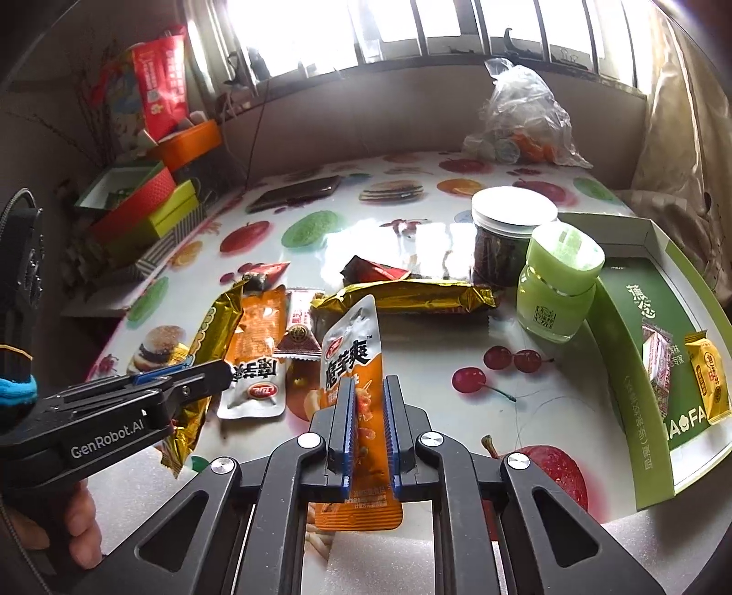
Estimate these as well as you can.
From the lens, the point at x=158, y=225 is about 16.6 inches away.
From the lens, the point at x=212, y=180 is about 23.4 inches away.
From the lens, the point at x=288, y=461 is about 2.7 inches away.
From the lens, the point at x=186, y=442 is about 4.7 inches away.
From the lens, the point at x=296, y=112 is about 20.6 inches away.
From the lens, the point at x=180, y=213 is about 18.5 inches away.
From where the picture was taken, the point at x=530, y=374 is about 5.9 inches away.
